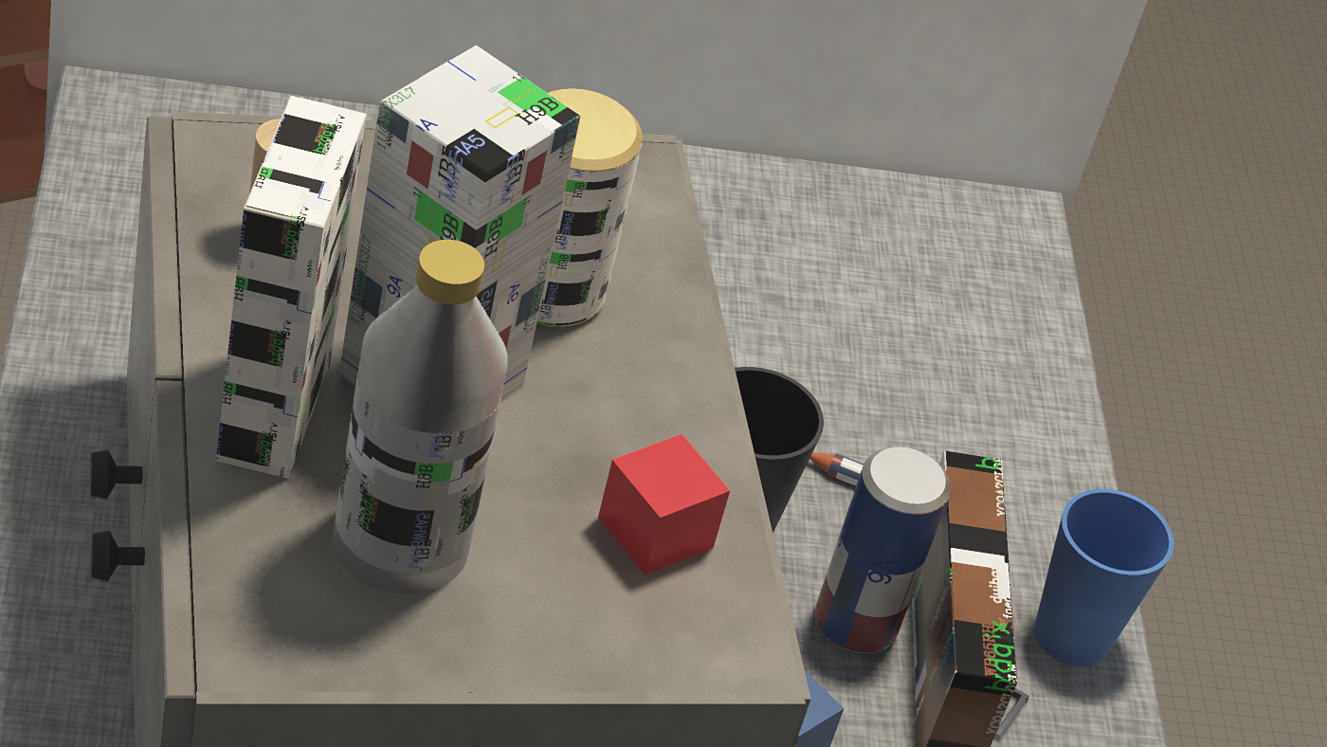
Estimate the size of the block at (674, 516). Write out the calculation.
Actual span ≈ 6.7 cm
Opposite edges: (624, 455), (703, 552)
Span in pixels = √((703 - 624)² + (552 - 455)²) = 125 px
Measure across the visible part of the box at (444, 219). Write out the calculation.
Actual span ≈ 9.8 cm
Opposite edges: (364, 208), (555, 236)
Span in pixels = √((555 - 364)² + (236 - 208)²) = 193 px
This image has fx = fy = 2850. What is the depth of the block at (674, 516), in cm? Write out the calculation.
Depth = focal length · actual span / span in pixels = 2850 · 6.7 / 125 = 152.8 cm
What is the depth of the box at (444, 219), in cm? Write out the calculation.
Depth = focal length · actual span / span in pixels = 2850 · 9.8 / 193 = 144.7 cm
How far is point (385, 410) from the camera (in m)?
1.338
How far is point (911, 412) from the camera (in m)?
1.896
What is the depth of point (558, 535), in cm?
146.6
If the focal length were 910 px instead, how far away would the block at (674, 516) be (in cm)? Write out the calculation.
Depth = focal length · actual span / span in pixels = 910 · 6.7 / 125 = 48.8 cm
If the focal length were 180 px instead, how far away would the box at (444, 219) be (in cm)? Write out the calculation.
Depth = focal length · actual span / span in pixels = 180 · 9.8 / 193 = 9.1 cm
